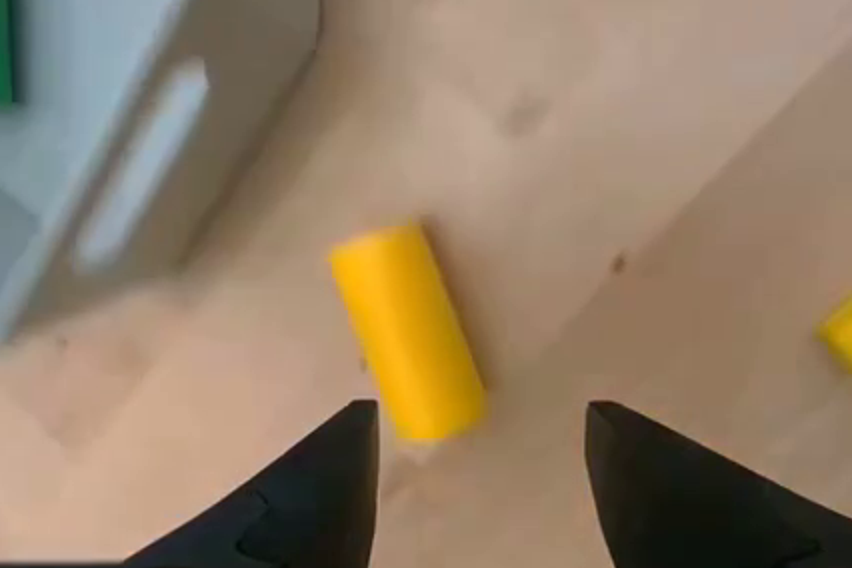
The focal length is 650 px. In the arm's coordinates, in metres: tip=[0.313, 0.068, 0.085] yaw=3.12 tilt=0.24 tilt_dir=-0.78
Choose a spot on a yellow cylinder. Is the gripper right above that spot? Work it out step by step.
Yellow cylinder: at (407, 333)
Spot straight below the gripper: (504, 333)
Offset right in the image ≈ -0.025 m
Offset up in the image ≈ 0.004 m
Image right, in the arm's axes = (cos(yaw), sin(yaw)) = (cos(3.12), sin(3.12)) = (-1.000, 0.022)
Image up, in the arm's axes = (-sin(yaw), cos(yaw)) = (-0.022, -1.000)
Move = offset right × image right + offset up × image up = -0.025 × (-1.000, 0.022) + 0.004 × (-0.022, -1.000) = (0.025, -0.005) m
Target = tip + move = (0.313, 0.068) + (0.025, -0.005) = (0.338, 0.063) m
Distance to move = √(0.025² + (-0.005)²) = 0.025 m
Lined up (within 0.02 m)? 0.025 ≥ 0.02, so no
